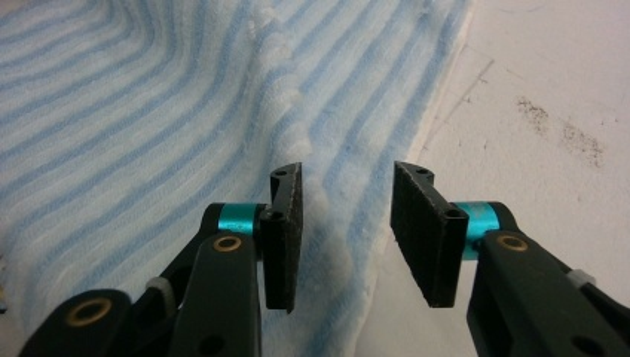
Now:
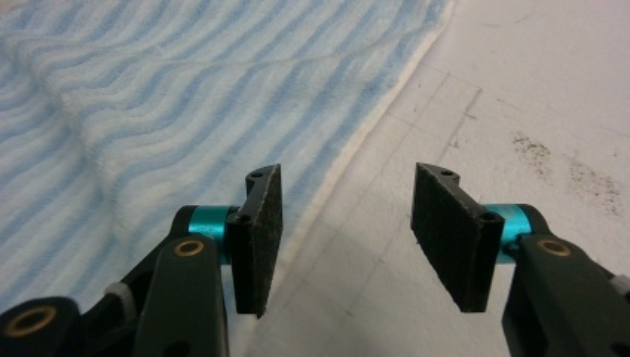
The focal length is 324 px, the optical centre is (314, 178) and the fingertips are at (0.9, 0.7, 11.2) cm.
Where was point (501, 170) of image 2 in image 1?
[505, 123]
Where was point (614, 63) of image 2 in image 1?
[610, 53]
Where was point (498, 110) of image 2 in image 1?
[507, 78]
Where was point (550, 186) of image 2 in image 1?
[545, 140]
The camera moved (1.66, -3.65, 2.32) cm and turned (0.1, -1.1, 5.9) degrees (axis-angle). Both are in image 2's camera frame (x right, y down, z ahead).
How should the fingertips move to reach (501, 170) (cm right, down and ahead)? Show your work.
Match in image 1: (505, 123)
Lens distortion: small
Without the rotation = (505, 123) rotated by (-0.1, 1.1, -5.9) degrees = (507, 103)
Parallax in y = 103 - 170 = -67 px
Pixels from centre = 103 - 178 = -75 px
Depth = (focal length * move down - pixels from centre * move ahead) / parallax = (324 * (-3.65) - (-75) * 2.32) / (-67) = (-1182.6 - (-174)) / (-67) = -1008.6 / (-67) = 15.1 cm
Right of the camera = (x - centre x) * depth / focal length = (501 - 314) * 15.1 / 324 = 8.7 cm
Down from the camera = (y - centre y) * depth / focal length = (170 - 178) * 15.1 / 324 = -0.4 cm
Offset = (right, down, depth) - fingertips = (8.7, -0.4, 15.1) - (0.9, 0.7, 11.2) = (7.8, -1.1, 3.9) cm
Would the fingertips close on that exact spot? no
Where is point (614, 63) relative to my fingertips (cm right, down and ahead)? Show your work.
Match in image 1: (610, 53)
Lens distortion: small
Without the rotation = (610, 53) rotated by (-0.1, 1.1, -5.9) degrees = (607, 21)
Parallax in y = 21 - 63 = -42 px
Pixels from centre = 21 - 178 = -157 px
Depth = (focal length * move down - pixels from centre * move ahead) / parallax = (324 * (-3.65) - (-157) * 2.32) / (-42) = (-1182.6 - (-364.24)) / (-42) = -818.36 / (-42) = 19.5 cm
Right of the camera = (x - centre x) * depth / focal length = (614 - 314) * 19.5 / 324 = 18.1 cm
Down from the camera = (y - centre y) * depth / focal length = (63 - 178) * 19.5 / 324 = -6.9 cm
Offset = (right, down, depth) - fingertips = (18.1, -6.9, 19.5) - (0.9, 0.7, 11.2) = (17.2, -7.6, 8.3) cm
Would the fingertips close on that exact spot? no
